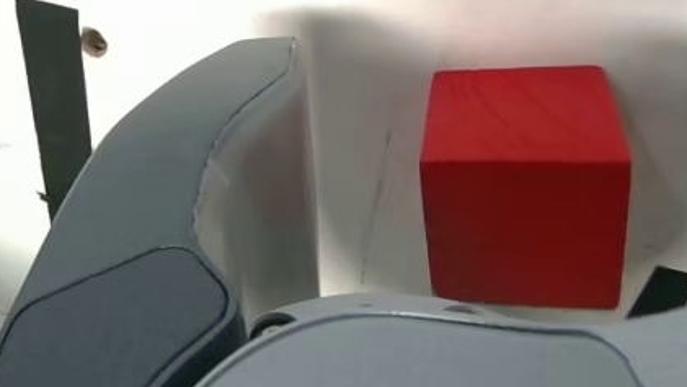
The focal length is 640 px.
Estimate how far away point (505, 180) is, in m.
0.12
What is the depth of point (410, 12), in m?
0.16
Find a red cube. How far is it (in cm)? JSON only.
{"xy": [524, 151], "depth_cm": 12.2}
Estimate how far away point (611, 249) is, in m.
0.12
